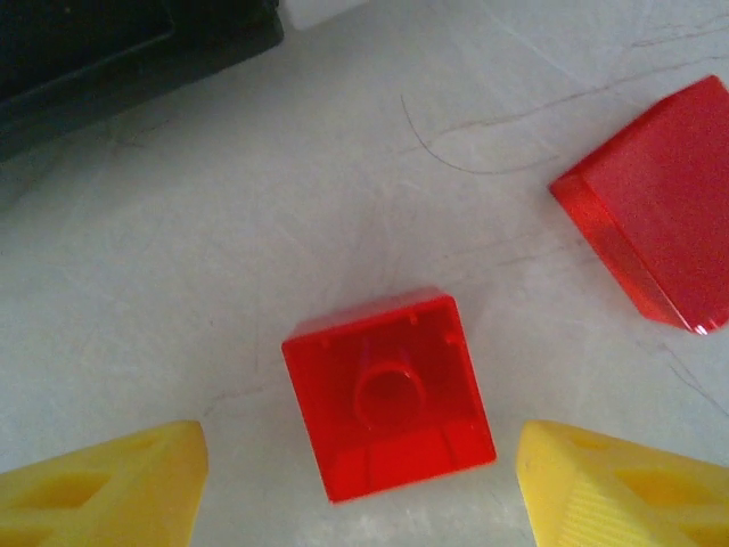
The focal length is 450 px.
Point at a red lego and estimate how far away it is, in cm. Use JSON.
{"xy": [381, 370], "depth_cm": 8.1}
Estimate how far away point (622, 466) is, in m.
0.07
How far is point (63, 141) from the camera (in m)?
0.10
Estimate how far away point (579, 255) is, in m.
0.10
